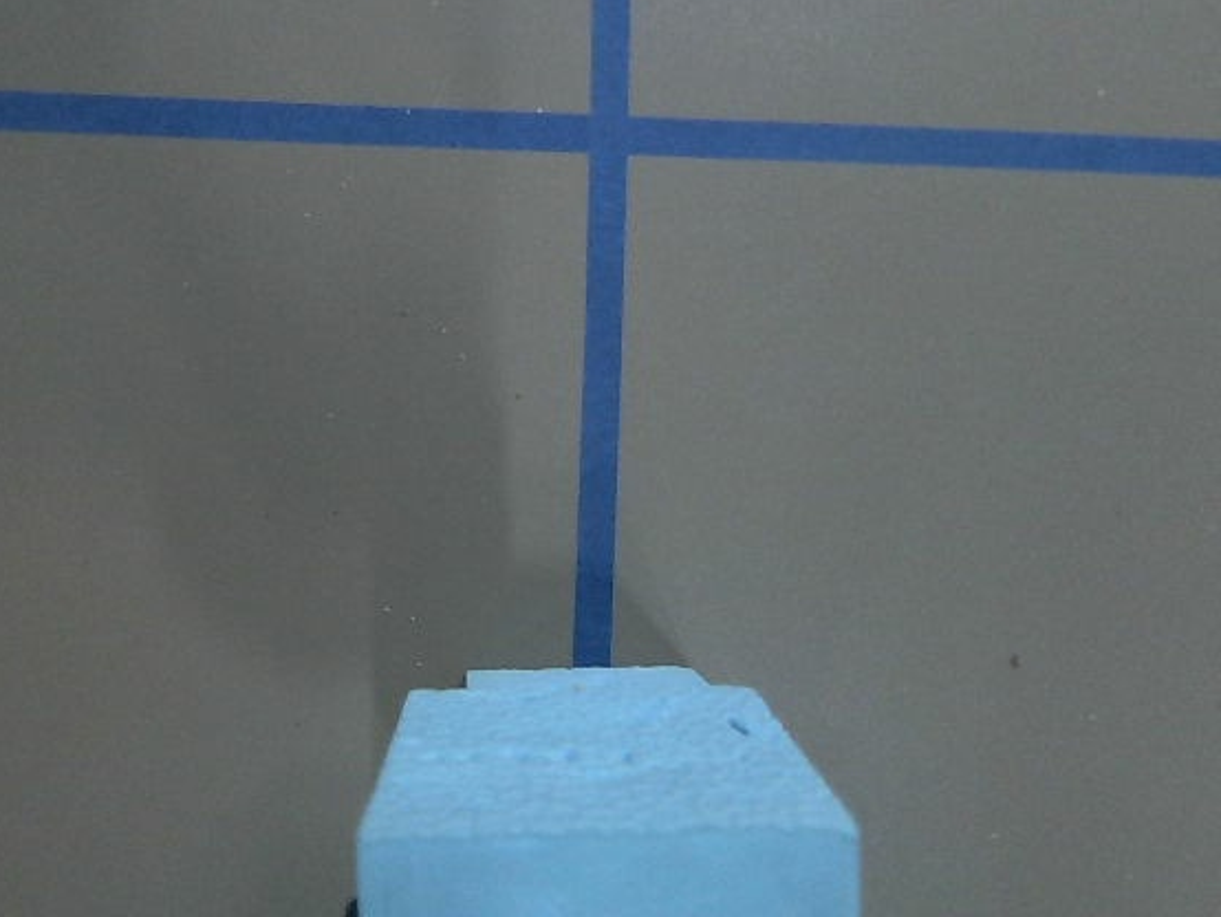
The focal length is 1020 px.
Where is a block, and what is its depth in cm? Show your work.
Position in the image: (591, 790)
Endpoints: (375, 792), (831, 792)
Apparent size = 831 - 375 = 456 px
Physical size: about 6.1 cm
Distance from the camera = focal length * physical size / apparent size = 1020 * 6.1 / 456 = 13.6 cm
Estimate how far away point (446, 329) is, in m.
0.26
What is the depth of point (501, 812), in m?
0.13
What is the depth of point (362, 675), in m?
0.26
